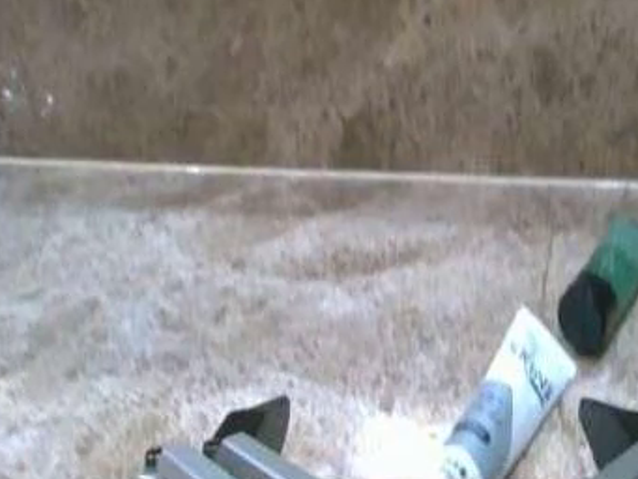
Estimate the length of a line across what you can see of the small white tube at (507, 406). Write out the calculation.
Actual span ~ 2.9 cm
Edge pixels: (480, 391), (539, 424)
Span in pixels = sqrt((539 - 480)**2 + (424 - 391)**2) = 68 px
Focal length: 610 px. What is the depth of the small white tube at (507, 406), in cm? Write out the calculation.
Distance = focal length * actual span / span in pixels = 610 * 2.9 / 68 = 26.0 cm
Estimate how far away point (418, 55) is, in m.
0.392
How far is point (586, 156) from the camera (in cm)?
39.1
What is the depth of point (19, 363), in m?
0.310
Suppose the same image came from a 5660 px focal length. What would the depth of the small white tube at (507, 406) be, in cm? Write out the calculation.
Distance = focal length * actual span / span in pixels = 5660 * 2.9 / 68 = 241.4 cm
